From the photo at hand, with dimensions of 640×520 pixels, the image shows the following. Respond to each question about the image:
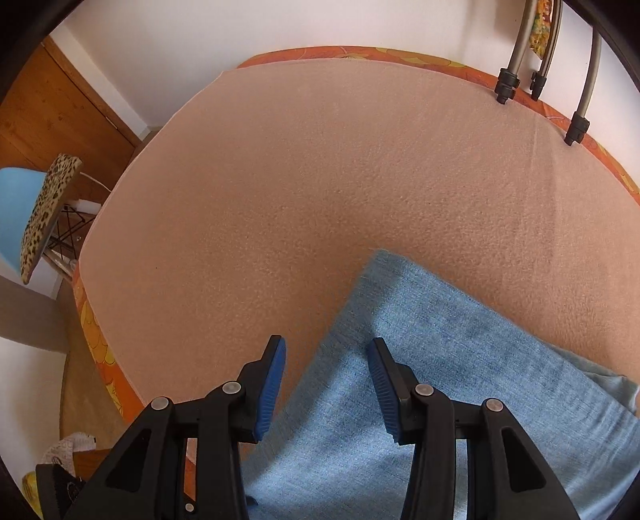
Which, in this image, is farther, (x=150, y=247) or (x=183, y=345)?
(x=150, y=247)

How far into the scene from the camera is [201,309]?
7.21 inches

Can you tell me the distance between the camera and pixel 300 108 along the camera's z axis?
0.235m

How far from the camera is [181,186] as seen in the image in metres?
0.239

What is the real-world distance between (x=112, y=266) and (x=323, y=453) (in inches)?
12.76

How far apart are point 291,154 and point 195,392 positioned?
0.741ft

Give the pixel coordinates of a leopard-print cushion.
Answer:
[44, 215]

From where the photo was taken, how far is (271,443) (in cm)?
13.7

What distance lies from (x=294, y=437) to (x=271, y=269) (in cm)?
12.0

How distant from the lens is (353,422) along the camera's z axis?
0.130m

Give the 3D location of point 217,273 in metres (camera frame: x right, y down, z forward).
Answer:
(-0.086, -0.004, 0.189)

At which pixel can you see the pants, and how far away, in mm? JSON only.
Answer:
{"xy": [440, 380], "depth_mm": 124}

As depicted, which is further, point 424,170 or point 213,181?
point 213,181

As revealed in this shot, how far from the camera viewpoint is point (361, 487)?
0.115 m

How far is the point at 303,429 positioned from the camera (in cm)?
13.6

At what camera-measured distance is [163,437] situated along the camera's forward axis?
0.049 m

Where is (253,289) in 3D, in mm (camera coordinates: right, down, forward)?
(-50, 9, 177)

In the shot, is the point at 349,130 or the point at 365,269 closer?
the point at 365,269

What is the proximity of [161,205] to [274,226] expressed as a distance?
169mm

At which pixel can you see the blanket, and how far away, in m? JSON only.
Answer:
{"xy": [427, 340], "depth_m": 0.133}

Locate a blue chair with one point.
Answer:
[16, 208]
